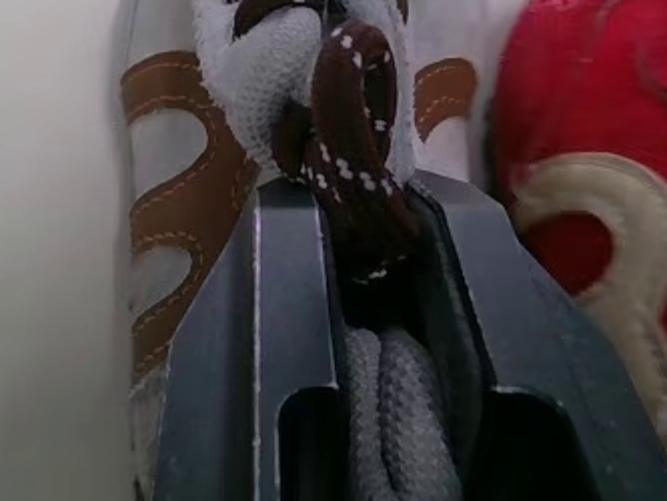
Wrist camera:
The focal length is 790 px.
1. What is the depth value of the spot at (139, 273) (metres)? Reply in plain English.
From the viewpoint of this photo, the spot at (139, 273) is 0.12 metres away.
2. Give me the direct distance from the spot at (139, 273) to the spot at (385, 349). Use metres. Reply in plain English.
Going straight from the spot at (139, 273) to the spot at (385, 349) covers 0.06 metres.
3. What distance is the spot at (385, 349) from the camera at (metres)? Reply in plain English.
From where the picture was taken, the spot at (385, 349) is about 0.07 metres away.
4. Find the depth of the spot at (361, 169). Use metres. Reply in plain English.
The estimated depth of the spot at (361, 169) from the camera is 0.08 metres.
